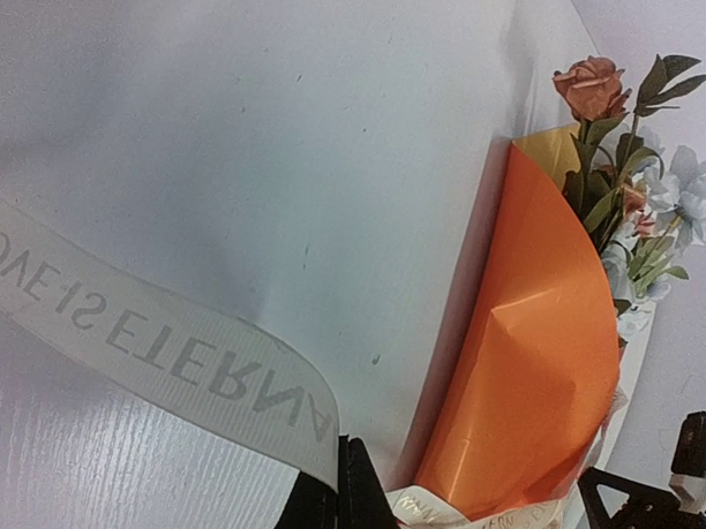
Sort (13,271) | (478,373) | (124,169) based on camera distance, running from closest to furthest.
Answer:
(13,271)
(124,169)
(478,373)

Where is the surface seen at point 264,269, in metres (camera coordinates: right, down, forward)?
(-0.031, 0.002, 0.135)

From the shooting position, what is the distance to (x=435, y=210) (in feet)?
0.605

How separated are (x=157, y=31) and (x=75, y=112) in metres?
0.037

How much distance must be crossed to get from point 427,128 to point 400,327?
9.4 cm

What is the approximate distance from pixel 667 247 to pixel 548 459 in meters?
0.168

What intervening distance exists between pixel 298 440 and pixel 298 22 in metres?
0.141

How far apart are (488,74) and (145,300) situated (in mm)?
210

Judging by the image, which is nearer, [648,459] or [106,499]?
[106,499]

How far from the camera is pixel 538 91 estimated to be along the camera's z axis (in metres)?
0.241

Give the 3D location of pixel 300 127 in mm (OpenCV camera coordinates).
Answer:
(-19, -50, 136)

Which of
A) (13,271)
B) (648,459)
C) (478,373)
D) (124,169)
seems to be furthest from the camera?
(648,459)

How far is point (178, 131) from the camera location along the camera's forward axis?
11.0cm

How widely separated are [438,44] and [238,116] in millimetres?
117

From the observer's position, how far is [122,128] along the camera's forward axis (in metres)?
0.099

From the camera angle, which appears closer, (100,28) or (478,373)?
(100,28)

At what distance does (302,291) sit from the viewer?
0.478 feet

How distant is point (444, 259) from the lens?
193mm

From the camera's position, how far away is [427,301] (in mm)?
188

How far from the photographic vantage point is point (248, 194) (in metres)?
0.128

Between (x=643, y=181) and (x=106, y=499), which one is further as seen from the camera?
(x=643, y=181)

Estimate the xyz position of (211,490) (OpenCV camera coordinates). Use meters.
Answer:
(-0.055, 0.089, 0.130)

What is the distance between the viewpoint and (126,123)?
10.0cm
